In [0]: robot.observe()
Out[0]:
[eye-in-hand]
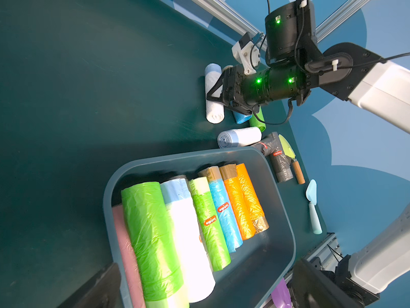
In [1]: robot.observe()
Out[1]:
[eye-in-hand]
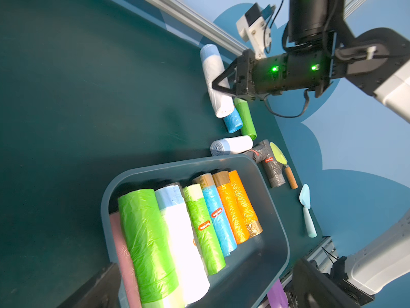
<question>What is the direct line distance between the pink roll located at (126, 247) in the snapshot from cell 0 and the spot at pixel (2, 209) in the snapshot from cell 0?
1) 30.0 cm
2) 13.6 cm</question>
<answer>2)</answer>
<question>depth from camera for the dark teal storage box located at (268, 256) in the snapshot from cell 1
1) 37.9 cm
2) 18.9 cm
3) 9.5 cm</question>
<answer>1)</answer>
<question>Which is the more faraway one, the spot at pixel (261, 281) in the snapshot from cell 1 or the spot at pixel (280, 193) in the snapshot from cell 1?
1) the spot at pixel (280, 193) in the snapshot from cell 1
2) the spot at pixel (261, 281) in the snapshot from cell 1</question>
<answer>1)</answer>
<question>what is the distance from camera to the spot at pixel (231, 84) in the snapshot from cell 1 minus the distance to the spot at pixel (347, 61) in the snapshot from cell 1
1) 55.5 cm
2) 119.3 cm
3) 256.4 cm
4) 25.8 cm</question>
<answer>4)</answer>
